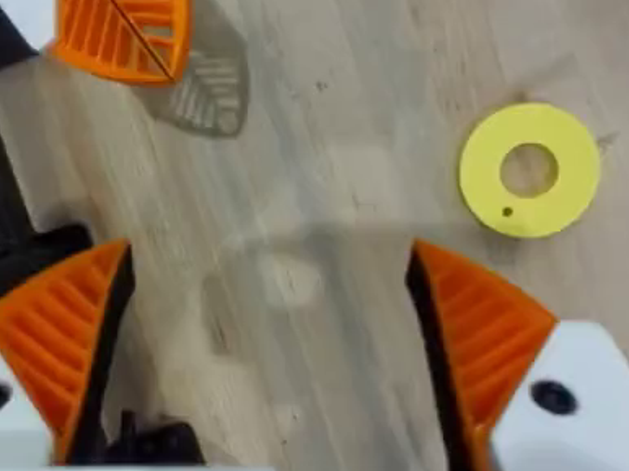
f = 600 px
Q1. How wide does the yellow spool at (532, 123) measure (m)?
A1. Just about 0.088 meters.

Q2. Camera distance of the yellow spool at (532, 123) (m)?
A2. Estimated at 0.393 meters.

